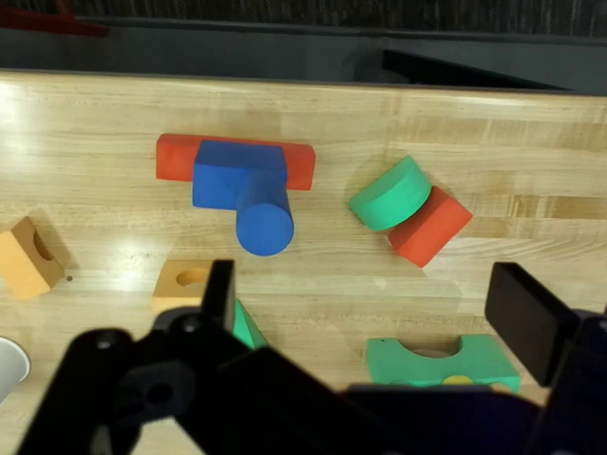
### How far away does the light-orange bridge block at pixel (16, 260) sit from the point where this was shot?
45.3 cm from the camera.

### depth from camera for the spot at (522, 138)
Close to 48.6 cm.

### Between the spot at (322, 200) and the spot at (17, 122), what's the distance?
It's about 31.2 cm.

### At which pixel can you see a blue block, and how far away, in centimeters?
(214, 183), 36.0 cm

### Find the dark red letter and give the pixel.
I can't spot any dark red letter.

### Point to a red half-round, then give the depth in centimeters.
I don't see any red half-round in this image.

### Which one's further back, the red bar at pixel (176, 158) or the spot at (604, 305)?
The more distant is the spot at (604, 305).

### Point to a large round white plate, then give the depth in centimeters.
I don't see any large round white plate in this image.

